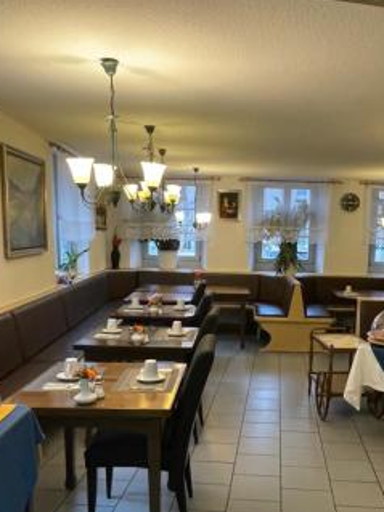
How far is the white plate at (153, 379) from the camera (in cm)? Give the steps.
Endpoints: (136, 378), (166, 377)
Physical span ≈ 15.7 cm
Apparent span = √((166 − 136)² + (378 − 377)²) = 30 px
Focal length ≈ 540 px
Distance = focal length × physical span ÷ apparent span = 540 × 15.7 ÷ 30 = 282.6 cm
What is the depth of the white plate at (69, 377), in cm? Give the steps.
Endpoints: (56, 376), (79, 378)
Physical span ≈ 12.1 cm
Apparent span = √((79 − 56)² + (378 − 376)²) = 23 px
Distance = focal length × physical span ÷ apparent span = 540 × 12.1 ÷ 23 = 284.1 cm
